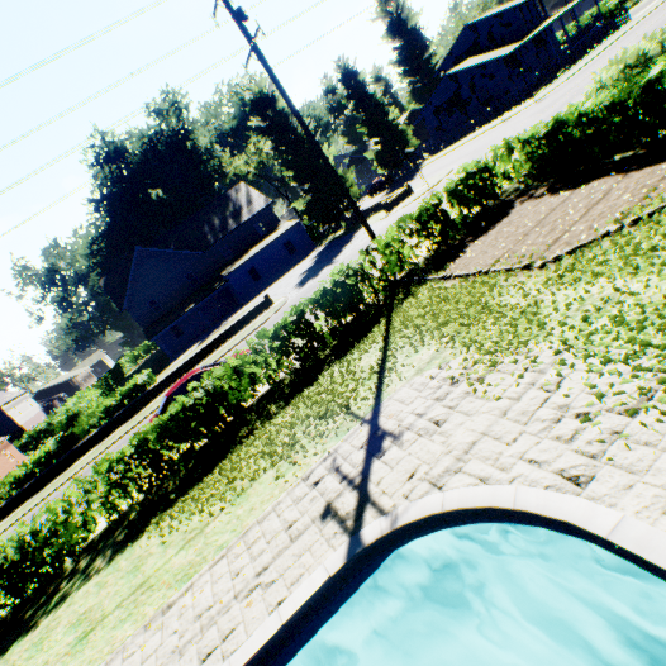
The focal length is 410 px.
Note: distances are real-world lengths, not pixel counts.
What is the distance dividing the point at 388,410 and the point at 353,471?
5.04 feet

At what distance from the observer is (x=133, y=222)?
185 ft

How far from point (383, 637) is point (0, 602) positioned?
1210cm

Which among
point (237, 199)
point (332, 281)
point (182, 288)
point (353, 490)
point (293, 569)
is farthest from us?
point (237, 199)

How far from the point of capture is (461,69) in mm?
46713

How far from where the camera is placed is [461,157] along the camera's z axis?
3404cm

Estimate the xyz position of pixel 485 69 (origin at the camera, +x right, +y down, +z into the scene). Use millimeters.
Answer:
(16468, -28411, 45712)

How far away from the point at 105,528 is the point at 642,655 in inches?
506

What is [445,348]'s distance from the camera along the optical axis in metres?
8.81

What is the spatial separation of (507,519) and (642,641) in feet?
7.25

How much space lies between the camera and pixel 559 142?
1308cm

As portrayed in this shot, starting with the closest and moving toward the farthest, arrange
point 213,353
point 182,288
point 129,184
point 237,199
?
1. point 213,353
2. point 182,288
3. point 237,199
4. point 129,184

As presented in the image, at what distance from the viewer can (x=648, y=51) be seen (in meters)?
17.2

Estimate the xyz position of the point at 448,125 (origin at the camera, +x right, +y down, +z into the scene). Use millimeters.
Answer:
(14168, -25230, 51354)

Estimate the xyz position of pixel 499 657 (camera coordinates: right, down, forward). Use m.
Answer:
(2.59, 5.06, 6.07)

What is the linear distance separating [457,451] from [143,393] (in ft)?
82.0

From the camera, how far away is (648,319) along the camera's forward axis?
19.0 feet

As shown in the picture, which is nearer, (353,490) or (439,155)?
(353,490)

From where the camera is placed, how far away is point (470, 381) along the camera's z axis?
23.6 ft

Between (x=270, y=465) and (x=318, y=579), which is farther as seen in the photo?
(x=270, y=465)

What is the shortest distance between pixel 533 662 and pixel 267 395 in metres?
9.34

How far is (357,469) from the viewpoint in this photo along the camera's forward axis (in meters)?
7.03
